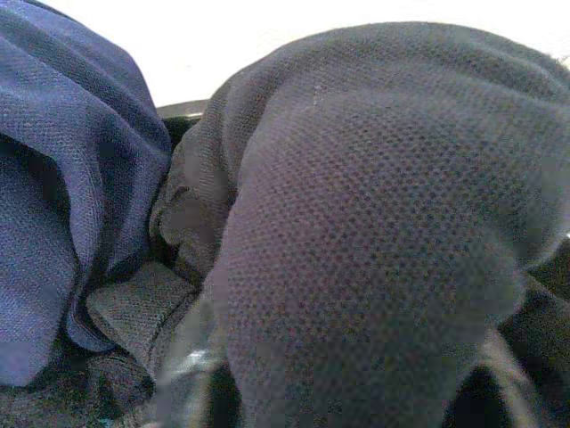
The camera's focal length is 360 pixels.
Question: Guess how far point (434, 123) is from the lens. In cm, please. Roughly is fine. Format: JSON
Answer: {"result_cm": 5}

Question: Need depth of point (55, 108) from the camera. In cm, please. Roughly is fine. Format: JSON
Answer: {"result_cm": 8}

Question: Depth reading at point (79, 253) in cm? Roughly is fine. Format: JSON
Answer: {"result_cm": 8}

